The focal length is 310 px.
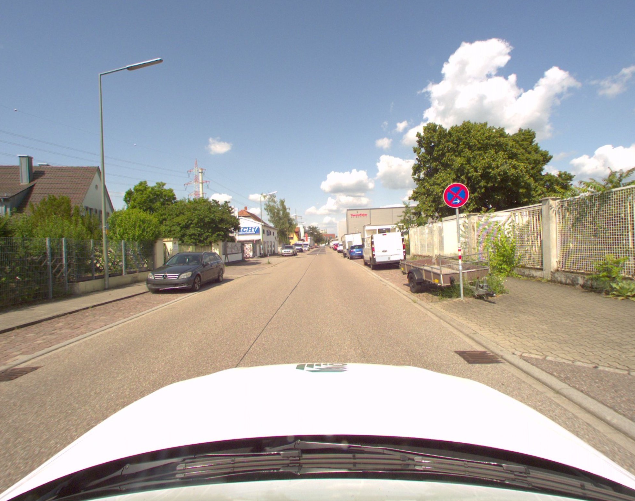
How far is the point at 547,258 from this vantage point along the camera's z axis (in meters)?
8.93

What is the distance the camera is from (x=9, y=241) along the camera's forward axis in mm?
9173

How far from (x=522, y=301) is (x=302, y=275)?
10.3m

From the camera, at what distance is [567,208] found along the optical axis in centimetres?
836

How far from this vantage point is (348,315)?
21.8 ft

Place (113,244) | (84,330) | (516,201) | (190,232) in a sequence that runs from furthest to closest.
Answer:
(516,201), (190,232), (113,244), (84,330)

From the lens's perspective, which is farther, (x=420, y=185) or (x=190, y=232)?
(x=420, y=185)

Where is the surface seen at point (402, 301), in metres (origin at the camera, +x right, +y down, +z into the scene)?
(2.21, 1.32, 8.20)

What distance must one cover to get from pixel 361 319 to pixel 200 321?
11.1ft

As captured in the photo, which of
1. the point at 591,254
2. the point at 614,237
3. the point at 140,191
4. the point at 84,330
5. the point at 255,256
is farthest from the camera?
the point at 255,256

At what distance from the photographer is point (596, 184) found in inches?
288

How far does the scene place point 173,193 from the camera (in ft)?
97.4

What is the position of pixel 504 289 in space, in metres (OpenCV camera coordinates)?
(4.69, 0.97, 7.89)

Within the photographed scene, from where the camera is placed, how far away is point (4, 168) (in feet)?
91.9

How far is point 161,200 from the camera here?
30504 millimetres

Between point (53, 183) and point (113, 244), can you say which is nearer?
point (113, 244)

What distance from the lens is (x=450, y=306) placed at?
7.18 meters

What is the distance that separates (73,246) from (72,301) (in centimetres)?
272

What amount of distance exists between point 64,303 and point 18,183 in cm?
2713

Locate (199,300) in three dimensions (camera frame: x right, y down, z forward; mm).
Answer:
(-3592, 1496, 9564)

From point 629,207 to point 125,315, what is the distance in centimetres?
1188

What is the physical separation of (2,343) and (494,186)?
30.2 metres

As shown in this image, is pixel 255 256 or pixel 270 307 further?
pixel 255 256
